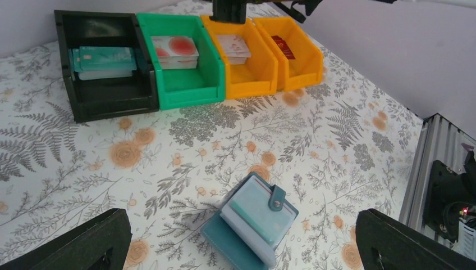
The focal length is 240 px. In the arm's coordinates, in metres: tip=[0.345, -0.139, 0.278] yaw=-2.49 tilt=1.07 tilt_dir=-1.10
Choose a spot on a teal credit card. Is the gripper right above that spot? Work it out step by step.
Teal credit card: pixel (101, 58)
Spot straight below the gripper: below the image
Error right in the image: about -0.182 m
Error up in the image: about 0.324 m
Image right, in the arm's axes = (cos(yaw), sin(yaw)) = (cos(-2.49), sin(-2.49)) = (-0.795, -0.606)
Image up, in the arm's axes = (-sin(yaw), cos(yaw)) = (0.606, -0.795)
Move = error right * image right + error up * image up = -0.182 * (-0.795, -0.606) + 0.324 * (0.606, -0.795) = (0.341, -0.147) m
Goal = tip + move = (0.345, -0.139) + (0.341, -0.147) = (0.686, -0.286) m
Distance to move = sqrt(0.341^2 + (-0.147)^2) = 0.371 m
Lined up (within 0.02 m)? 0.371 >= 0.02, so no
